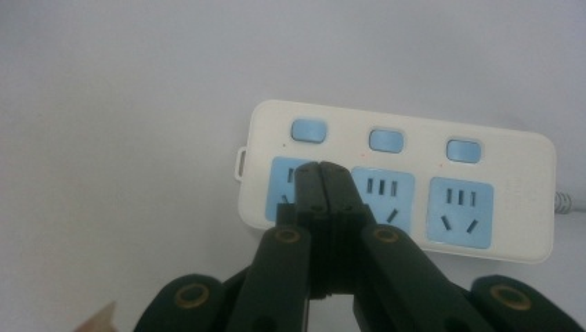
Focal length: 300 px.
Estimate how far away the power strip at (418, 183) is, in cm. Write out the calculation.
Physical span ≈ 17.7 cm
Edge pixels: (238, 159), (553, 201)
Span in the image = √((553 − 238)² + (201 − 159)²) = 318 px
Distance = focal length × physical span / span in the image = 300 × 17.7 / 318 = 16.7 cm
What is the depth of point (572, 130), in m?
0.192
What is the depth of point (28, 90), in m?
0.198
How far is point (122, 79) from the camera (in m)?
0.198
